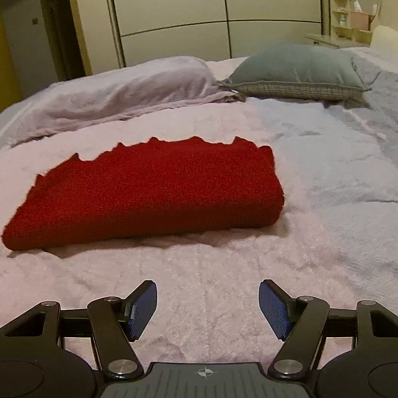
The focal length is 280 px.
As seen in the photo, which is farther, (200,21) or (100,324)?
(200,21)

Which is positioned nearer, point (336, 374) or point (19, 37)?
point (336, 374)

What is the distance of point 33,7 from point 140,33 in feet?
5.648

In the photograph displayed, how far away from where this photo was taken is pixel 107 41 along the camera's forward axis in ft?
6.686

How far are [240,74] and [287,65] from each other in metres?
0.150

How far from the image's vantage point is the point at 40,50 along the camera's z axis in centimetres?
266.8

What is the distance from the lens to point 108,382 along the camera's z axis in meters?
0.051

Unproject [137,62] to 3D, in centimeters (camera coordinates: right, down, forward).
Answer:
(-52.3, -117.4, 219.0)

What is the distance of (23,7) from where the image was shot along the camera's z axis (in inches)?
89.01

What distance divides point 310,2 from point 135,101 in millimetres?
2081

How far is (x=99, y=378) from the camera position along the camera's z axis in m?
0.053

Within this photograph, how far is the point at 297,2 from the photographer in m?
1.861

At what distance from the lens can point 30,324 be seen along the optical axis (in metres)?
0.071

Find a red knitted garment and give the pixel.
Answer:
(149, 198)

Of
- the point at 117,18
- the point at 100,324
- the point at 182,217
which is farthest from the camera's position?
the point at 117,18

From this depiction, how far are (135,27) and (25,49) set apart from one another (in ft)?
5.734

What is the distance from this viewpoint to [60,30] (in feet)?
8.895

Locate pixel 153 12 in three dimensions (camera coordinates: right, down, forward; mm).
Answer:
(-372, -1536, 1927)
